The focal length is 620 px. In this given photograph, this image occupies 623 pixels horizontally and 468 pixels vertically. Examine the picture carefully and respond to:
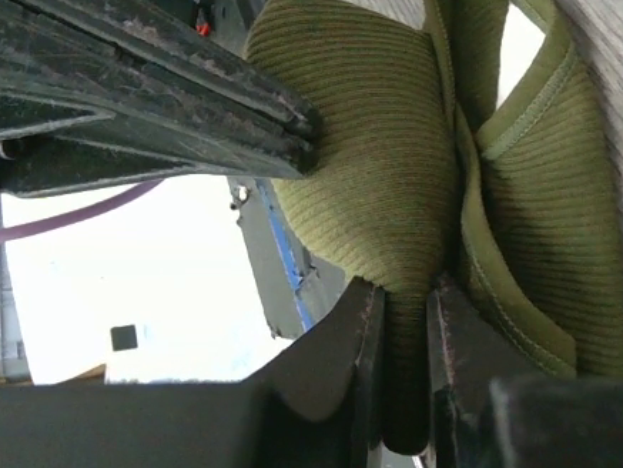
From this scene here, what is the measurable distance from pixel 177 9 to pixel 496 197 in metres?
0.262

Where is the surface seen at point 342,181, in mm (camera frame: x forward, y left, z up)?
(127, -7, 11)

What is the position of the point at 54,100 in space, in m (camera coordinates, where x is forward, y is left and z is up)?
(0.118, 0.045, 0.024)

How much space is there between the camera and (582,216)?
0.118 meters

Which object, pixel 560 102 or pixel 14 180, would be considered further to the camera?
pixel 14 180

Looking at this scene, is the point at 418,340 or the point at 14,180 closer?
the point at 418,340

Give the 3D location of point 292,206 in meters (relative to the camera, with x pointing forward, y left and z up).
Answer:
(0.134, 0.003, 0.006)

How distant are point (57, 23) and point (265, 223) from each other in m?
0.199

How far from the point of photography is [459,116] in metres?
0.140

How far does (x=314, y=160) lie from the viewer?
0.126 metres

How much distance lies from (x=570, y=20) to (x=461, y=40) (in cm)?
3.1

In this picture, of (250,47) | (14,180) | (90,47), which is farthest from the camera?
(14,180)

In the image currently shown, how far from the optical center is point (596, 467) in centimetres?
3.0

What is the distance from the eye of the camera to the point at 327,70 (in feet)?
0.428

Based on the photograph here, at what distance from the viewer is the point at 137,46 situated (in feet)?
0.363

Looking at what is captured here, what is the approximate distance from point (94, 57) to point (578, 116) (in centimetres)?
9.0

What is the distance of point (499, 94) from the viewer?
0.459ft

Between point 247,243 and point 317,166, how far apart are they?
208mm

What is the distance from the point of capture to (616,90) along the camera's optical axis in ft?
0.377

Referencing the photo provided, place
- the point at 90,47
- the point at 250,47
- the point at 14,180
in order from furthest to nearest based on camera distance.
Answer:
the point at 14,180 > the point at 250,47 > the point at 90,47

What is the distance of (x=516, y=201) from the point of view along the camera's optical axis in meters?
0.128
